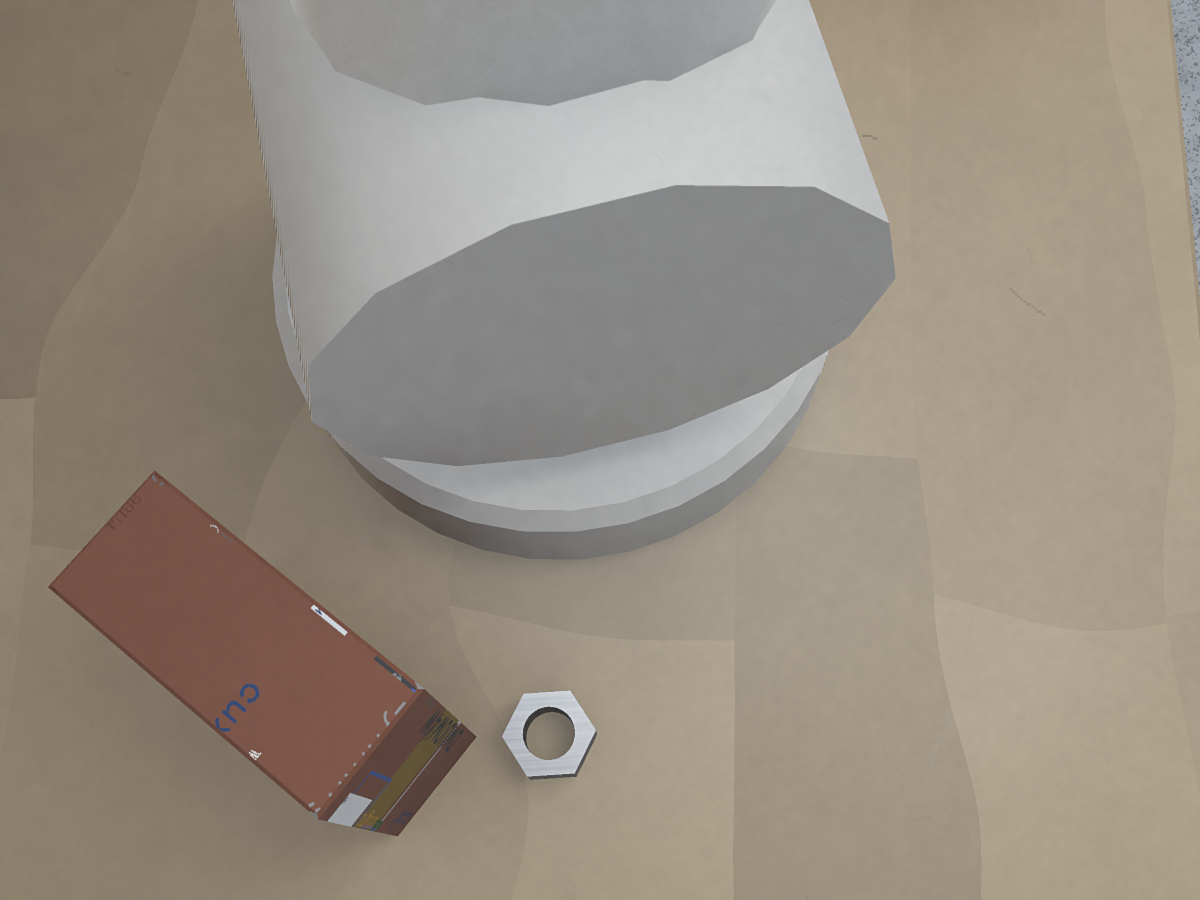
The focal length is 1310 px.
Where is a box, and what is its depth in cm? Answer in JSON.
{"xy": [263, 662], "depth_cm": 24.3}
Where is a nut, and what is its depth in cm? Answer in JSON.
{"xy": [526, 717], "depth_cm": 31.0}
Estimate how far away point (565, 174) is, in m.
0.188
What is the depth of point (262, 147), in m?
0.242
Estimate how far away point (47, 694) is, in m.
0.325
